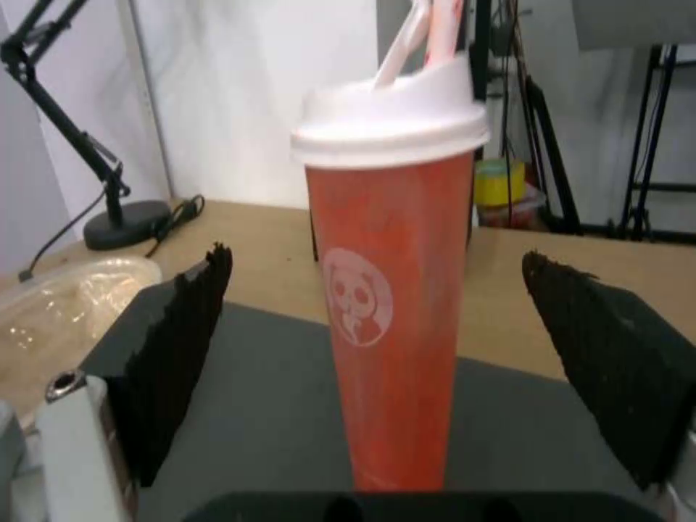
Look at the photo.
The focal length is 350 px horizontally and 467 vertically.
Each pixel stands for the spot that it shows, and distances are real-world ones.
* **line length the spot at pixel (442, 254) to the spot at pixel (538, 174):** 2399 mm.
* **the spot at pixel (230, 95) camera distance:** 671 mm.
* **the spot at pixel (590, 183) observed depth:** 2301 mm.
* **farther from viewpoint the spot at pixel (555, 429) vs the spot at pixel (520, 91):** The spot at pixel (520, 91).
